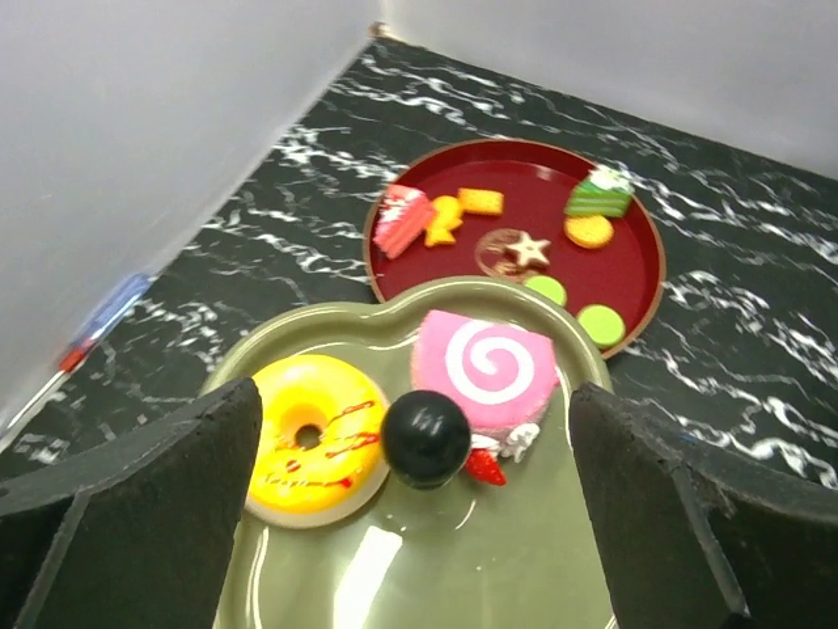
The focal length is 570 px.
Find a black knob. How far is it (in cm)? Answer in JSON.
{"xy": [424, 438], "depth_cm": 19.3}
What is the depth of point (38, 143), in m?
0.449
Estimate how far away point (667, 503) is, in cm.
9.1
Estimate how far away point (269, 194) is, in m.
0.645
